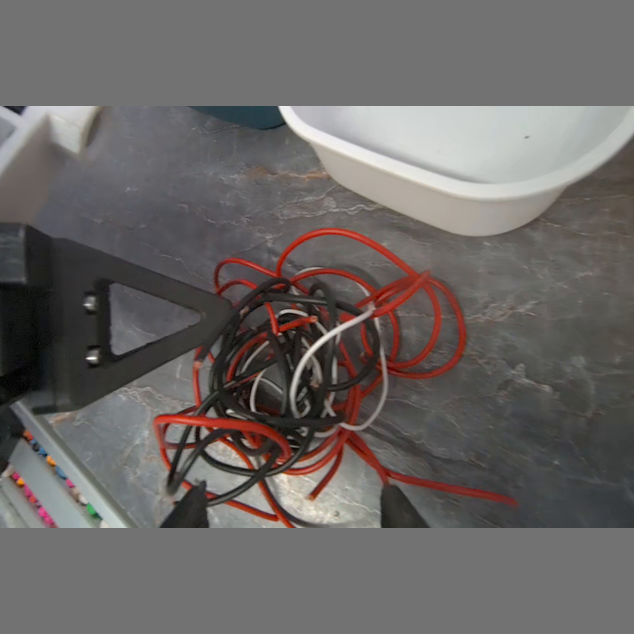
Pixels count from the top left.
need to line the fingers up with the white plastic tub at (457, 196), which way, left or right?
Right.

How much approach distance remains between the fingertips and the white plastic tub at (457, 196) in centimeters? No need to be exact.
Around 8 centimetres to go.

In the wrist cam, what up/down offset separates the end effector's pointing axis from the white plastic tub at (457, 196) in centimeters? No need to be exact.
Go 7 centimetres up.

